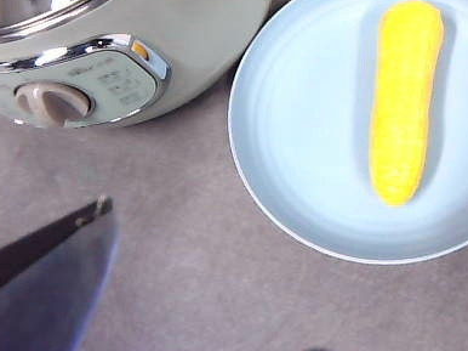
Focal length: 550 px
Seen from the wrist camera, if the gripper carried a box over to the corn, which way would the gripper move, right or left? Right.
Should someone push the corn rightward, as the camera sees it, to bring it within the gripper's reach? No.
